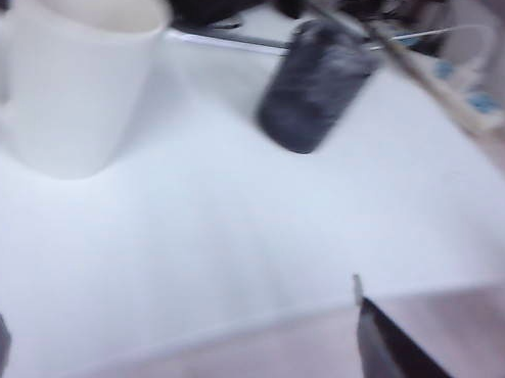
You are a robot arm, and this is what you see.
Which would be the incorrect pick if the instruction was 'take the one on the left in this view', the black cup at pixel (311, 88) or the white cup at pixel (82, 60)?
The black cup
Is the black cup at pixel (311, 88)'s center x pixel coordinate less than the white cup at pixel (82, 60)'s?
No
